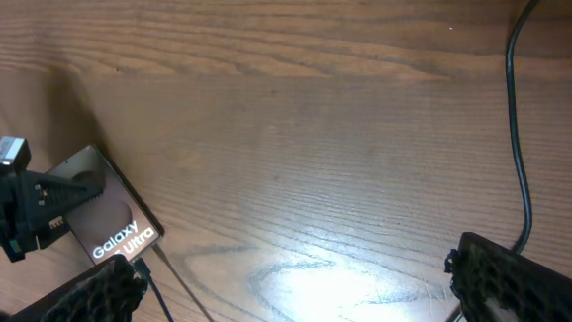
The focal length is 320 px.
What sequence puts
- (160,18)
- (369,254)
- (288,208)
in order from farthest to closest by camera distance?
(160,18) → (288,208) → (369,254)

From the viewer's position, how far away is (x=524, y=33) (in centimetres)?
25.1

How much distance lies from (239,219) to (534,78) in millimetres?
291

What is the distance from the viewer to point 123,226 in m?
0.384

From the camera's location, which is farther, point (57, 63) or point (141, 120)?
point (57, 63)

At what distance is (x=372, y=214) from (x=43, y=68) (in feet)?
1.624

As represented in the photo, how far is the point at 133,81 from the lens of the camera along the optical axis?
0.394m

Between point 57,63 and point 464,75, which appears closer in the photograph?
point 464,75

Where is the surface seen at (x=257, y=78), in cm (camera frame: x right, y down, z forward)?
(-2.9, -8.6, 33.4)

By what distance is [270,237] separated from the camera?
0.334m

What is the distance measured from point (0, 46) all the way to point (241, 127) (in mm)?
450

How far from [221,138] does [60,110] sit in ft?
0.873

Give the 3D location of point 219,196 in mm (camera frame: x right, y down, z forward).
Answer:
(-74, 39, 354)

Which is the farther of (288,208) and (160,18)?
(160,18)

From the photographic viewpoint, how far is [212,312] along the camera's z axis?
362 mm

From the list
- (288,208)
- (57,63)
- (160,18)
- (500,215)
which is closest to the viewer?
(500,215)

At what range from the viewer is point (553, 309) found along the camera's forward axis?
0.202ft

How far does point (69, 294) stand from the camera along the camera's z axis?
71 mm

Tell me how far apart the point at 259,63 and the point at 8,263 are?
51.0 cm

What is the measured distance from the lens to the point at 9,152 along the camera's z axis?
1.200 feet

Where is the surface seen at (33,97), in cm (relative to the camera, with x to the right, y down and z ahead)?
(-37.3, -9.4, 46.3)

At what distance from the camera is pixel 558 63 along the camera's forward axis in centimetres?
24.4

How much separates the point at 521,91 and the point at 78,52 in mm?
509
